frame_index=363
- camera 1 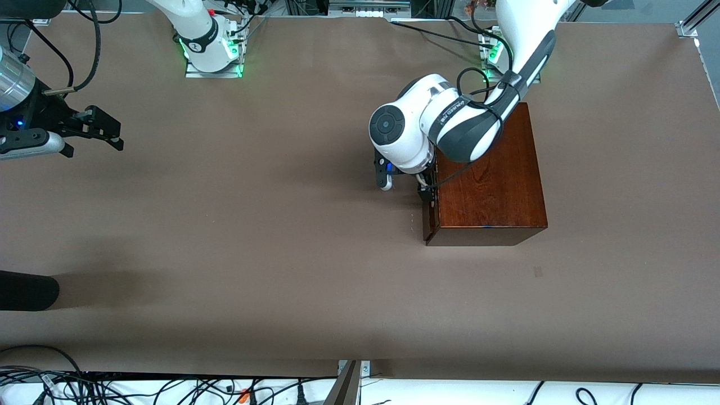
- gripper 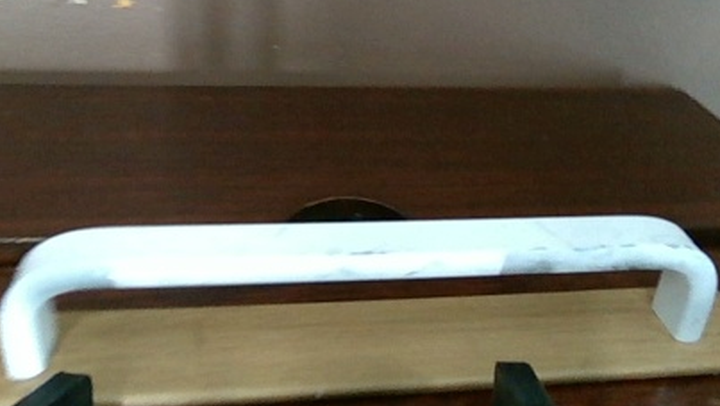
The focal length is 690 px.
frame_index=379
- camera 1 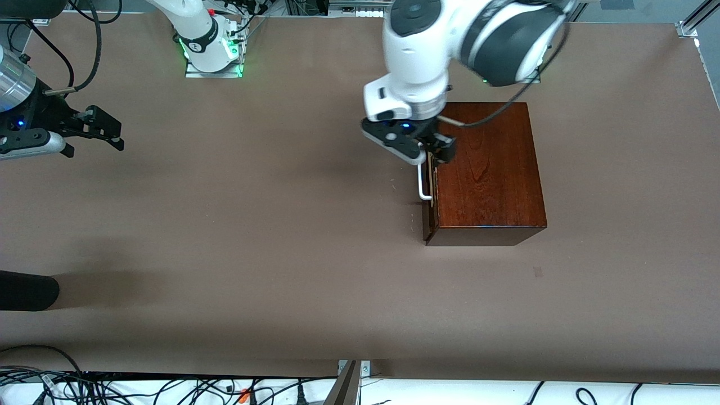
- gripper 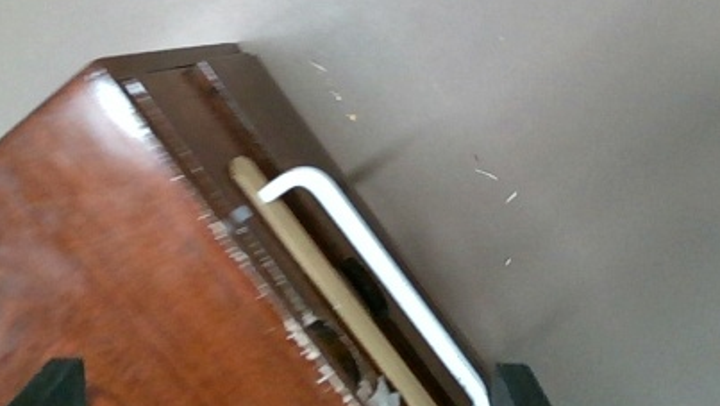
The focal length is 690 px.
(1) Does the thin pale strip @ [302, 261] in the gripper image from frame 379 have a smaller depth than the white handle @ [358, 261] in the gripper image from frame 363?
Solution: No
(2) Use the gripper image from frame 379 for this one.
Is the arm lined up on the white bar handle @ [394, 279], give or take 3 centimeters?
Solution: No
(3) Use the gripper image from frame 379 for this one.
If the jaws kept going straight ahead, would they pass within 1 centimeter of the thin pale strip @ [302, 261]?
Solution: No
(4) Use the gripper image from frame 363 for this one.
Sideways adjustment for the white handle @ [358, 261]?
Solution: Right by 1.5 centimeters
